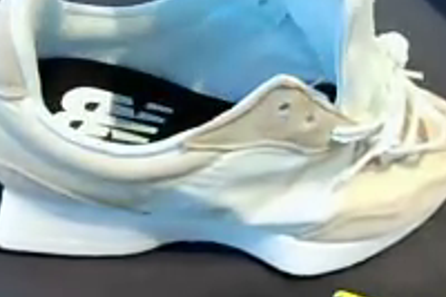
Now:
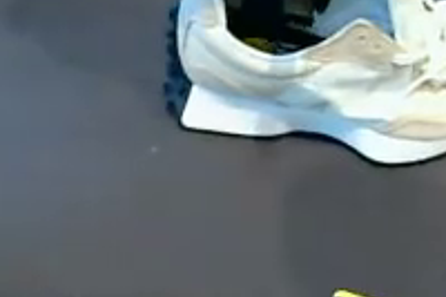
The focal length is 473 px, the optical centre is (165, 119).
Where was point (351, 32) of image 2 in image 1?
[267, 98]
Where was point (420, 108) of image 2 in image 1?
[362, 197]
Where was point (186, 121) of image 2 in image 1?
[0, 240]
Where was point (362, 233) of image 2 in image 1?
out of view
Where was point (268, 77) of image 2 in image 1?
[123, 181]
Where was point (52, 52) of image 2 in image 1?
out of view
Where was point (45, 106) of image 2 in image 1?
out of view
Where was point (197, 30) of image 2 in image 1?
out of view
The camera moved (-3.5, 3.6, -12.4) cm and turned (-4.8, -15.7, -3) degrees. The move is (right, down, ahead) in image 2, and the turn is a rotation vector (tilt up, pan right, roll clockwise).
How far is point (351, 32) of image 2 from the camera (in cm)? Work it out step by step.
Same point in image 1: (267, 98)
Lens distortion: too large to triangulate
Depth ≈ 26.6 cm
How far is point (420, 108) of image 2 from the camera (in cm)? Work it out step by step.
Same point in image 1: (362, 197)
Lens distortion: too large to triangulate
Depth ≈ 30.5 cm
